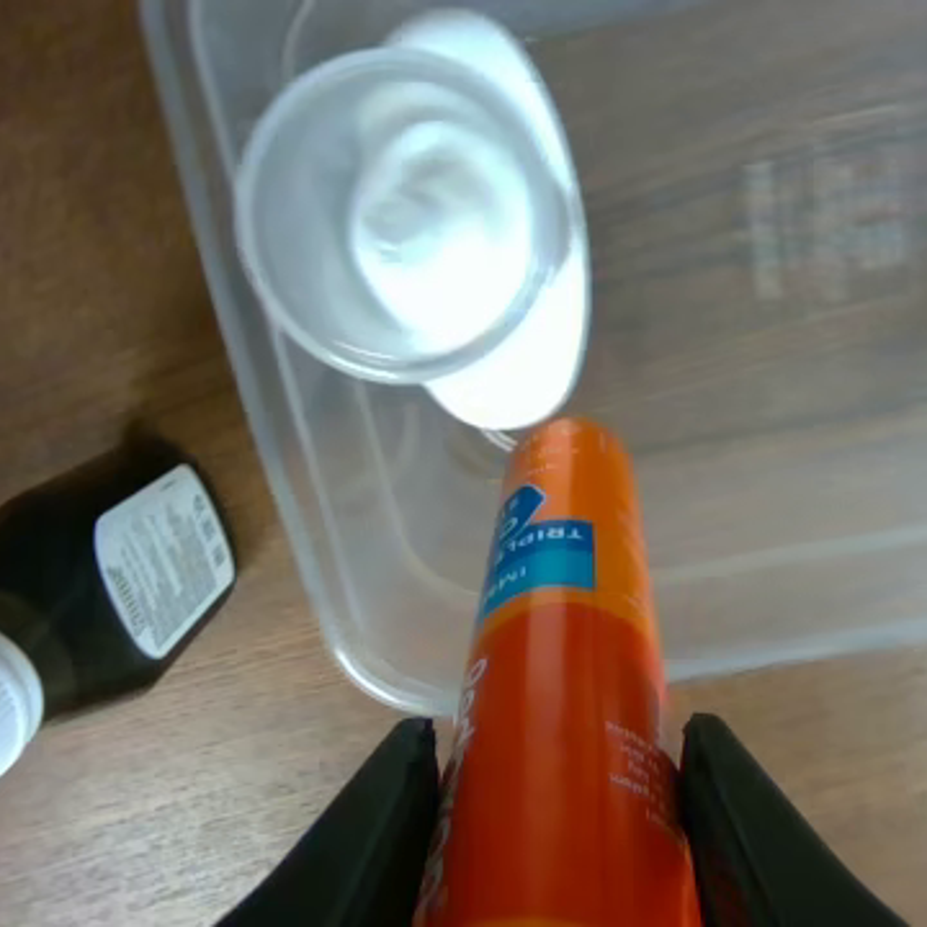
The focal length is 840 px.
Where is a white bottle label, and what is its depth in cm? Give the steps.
Location: (158, 539)
Edge pixels: (132, 498), (199, 620)
Apparent size = sqrt((199 - 132)^2 + (620 - 498)^2) = 139 px
Physical size ≈ 3.4 cm
Distance from the camera = focal length * physical size / apparent size = 840 * 3.4 / 139 = 20.5 cm
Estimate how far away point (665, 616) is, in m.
0.249
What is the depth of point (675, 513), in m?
0.240
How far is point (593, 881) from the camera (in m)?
0.071
